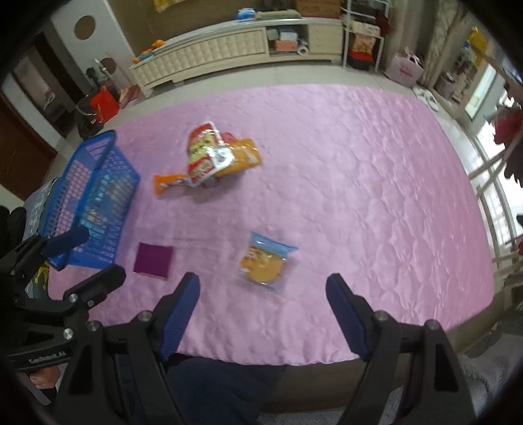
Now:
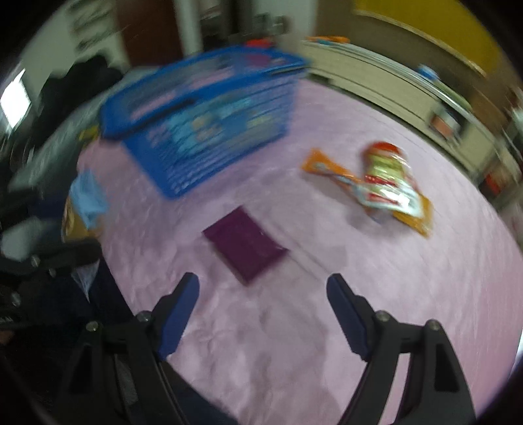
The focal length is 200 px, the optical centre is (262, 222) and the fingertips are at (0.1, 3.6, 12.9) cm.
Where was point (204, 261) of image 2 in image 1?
[144, 284]
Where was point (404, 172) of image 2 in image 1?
[216, 138]
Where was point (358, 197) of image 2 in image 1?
[190, 184]
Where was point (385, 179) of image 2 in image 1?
[198, 159]
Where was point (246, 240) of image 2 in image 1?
[153, 257]
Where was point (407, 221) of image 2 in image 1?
[232, 170]
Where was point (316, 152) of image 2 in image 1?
[157, 178]
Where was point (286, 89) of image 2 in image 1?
[117, 156]
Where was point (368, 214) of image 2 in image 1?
[205, 188]
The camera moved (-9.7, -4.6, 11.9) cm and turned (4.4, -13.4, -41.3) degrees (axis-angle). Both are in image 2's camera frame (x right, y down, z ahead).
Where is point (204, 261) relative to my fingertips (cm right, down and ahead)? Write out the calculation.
In image 1: (144, 284)
Lens distortion: too large to triangulate
Depth by eye ~ 19.3 cm
Right of the camera ~ -5.8 cm
Down from the camera ~ 3.9 cm
From the fingertips = (right, down, depth) - fingertips = (-5.8, 3.9, 19.3) - (0.1, 3.6, 12.9) = (-5.9, 0.3, 6.4) cm
Between the fingers? no
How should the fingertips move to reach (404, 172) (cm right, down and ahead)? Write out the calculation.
In image 1: (216, 138)
Lens distortion: too large to triangulate
Depth by eye ~ 21.0 cm
Right of the camera ~ 18.8 cm
Down from the camera ~ -6.5 cm
From the fingertips = (right, down, depth) - fingertips = (18.8, -6.5, 21.0) - (0.1, 3.6, 12.9) = (18.7, -10.1, 8.1) cm
Between the fingers? no
